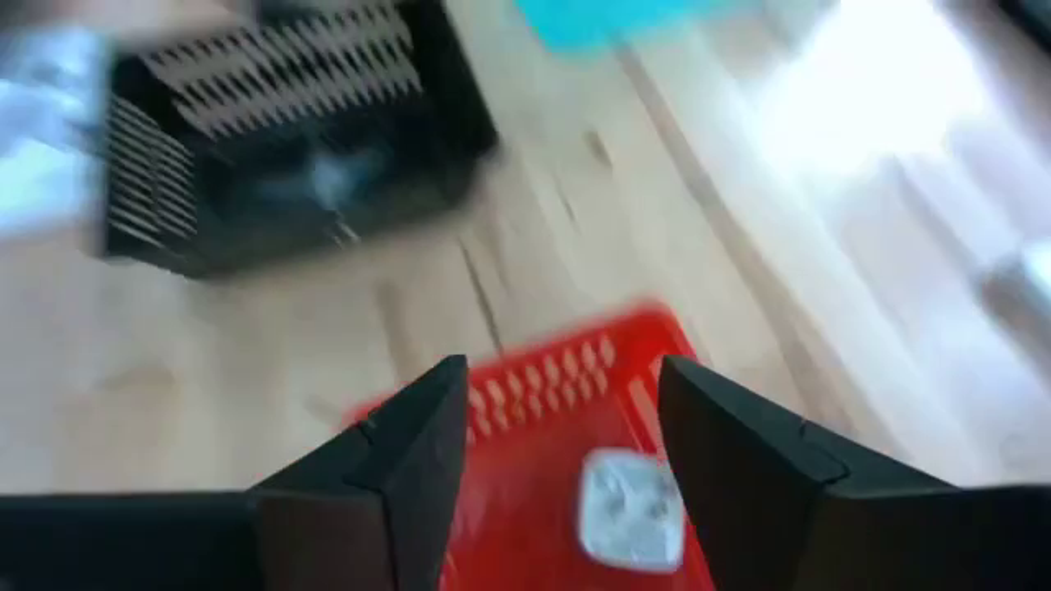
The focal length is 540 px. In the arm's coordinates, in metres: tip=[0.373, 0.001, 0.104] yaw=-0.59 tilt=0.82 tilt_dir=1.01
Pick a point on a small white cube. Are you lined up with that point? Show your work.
Small white cube: pixel (633, 511)
Going straight down, the gripper lands at: (559, 468)
Gap right in the image ≈ 0.022 m
Gap up in the image ≈ -0.019 m
Image right, in the arm's axes = (cos(yaw), sin(yaw)) = (cos(-0.59), sin(-0.59)) = (0.831, -0.556)
Image up, in the arm's axes = (-sin(yaw), cos(yaw)) = (0.556, 0.831)
Move = gap right × image right + gap up × image up = 0.022 × (0.831, -0.556) + (-0.019) × (0.556, 0.831) = (0.008, -0.028) m
Goal = tip + move = (0.373, 0.001) + (0.008, -0.028) = (0.381, -0.027) m
Distance to move = √(0.008² + (-0.028)²) = 0.029 m
Lined up (within 0.02 m)? 0.029 ≥ 0.02, so no
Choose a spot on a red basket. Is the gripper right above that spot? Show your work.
Red basket: pixel (564, 396)
Going straight down, the gripper lands at: (559, 468)
Gap right in the image ≈ 0.003 m
Gap up in the image ≈ 0.025 m
Image right, in the arm's axes = (cos(yaw), sin(yaw)) = (cos(-0.59), sin(-0.59)) = (0.831, -0.556)
Image up, in the arm's axes = (-sin(yaw), cos(yaw)) = (0.556, 0.831)
Move = gap right × image right + gap up × image up = 0.003 × (0.831, -0.556) + 0.025 × (0.556, 0.831) = (0.016, 0.019) m
Goal = tip + move = (0.373, 0.001) + (0.016, 0.019) = (0.389, 0.020) m
Distance to move = √(0.016² + 0.019²) = 0.025 m
Lined up (within 0.02 m)? 0.025 ≥ 0.02, so no
